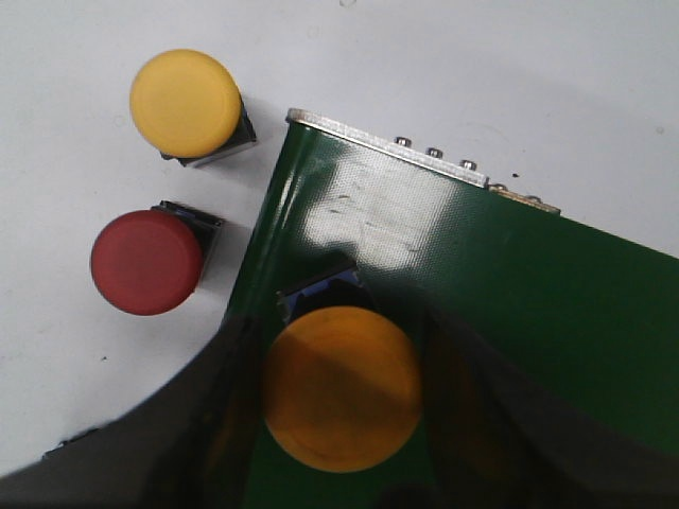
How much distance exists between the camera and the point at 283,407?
12.0cm

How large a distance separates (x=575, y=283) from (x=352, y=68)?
0.148 metres

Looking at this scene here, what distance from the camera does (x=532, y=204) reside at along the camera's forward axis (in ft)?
0.682

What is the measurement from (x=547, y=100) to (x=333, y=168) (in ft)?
0.479

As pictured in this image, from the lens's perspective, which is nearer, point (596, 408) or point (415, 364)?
point (415, 364)

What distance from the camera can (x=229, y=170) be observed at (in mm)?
264

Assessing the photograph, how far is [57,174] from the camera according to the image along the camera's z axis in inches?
10.07

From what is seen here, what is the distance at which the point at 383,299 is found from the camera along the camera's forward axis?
20.3 cm

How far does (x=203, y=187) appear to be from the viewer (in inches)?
10.35

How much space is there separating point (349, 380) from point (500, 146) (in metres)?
0.194

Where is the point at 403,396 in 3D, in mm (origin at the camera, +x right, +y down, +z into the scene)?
(15, 38, 121)

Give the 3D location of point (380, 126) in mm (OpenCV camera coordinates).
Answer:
(21, -54, 270)

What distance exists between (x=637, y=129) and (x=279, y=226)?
0.210 metres

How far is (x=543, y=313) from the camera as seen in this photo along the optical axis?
0.687ft

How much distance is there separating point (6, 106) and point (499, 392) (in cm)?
26.5

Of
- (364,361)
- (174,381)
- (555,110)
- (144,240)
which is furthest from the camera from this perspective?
(555,110)

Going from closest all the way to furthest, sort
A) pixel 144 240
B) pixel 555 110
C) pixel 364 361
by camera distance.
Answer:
pixel 364 361, pixel 144 240, pixel 555 110

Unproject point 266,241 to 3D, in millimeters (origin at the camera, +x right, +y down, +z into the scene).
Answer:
(-28, 4, 198)

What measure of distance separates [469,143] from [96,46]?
0.633 feet

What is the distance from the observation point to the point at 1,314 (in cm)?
25.6

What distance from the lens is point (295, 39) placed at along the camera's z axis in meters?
0.264

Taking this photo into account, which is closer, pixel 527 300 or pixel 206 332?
pixel 527 300

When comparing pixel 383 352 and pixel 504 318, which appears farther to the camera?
pixel 504 318
